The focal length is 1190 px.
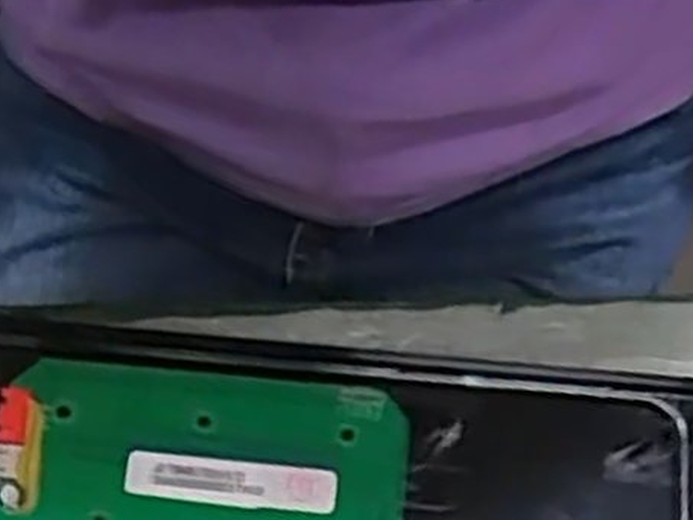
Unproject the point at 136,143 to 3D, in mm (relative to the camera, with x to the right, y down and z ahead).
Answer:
(-85, -47, 477)

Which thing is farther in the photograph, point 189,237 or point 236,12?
point 189,237

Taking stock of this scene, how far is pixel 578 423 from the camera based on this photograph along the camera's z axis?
0.293m

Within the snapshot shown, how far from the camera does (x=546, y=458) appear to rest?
290 mm

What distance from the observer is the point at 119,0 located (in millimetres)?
424

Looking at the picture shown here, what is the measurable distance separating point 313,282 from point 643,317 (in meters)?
0.179

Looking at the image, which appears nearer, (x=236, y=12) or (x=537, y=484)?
(x=537, y=484)

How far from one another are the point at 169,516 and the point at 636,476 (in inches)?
4.40

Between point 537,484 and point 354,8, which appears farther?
point 354,8

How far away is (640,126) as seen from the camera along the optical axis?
486 mm

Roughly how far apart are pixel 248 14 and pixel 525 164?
127 millimetres

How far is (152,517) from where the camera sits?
0.269 metres

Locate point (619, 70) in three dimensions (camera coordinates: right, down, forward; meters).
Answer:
(0.098, -0.068, 0.443)

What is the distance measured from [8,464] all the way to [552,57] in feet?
0.805

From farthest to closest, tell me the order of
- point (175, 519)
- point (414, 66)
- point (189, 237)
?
point (189, 237)
point (414, 66)
point (175, 519)

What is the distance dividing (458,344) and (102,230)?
21.1 cm

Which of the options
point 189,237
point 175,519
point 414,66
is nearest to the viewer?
point 175,519

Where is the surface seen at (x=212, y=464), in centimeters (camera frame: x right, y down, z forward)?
(-3.2, 4.8, 27.5)

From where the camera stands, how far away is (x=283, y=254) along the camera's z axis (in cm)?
47.8

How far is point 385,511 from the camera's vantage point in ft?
0.894

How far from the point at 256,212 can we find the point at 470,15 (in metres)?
0.128

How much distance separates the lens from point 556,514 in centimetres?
28.7

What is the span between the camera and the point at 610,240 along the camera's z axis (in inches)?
19.15
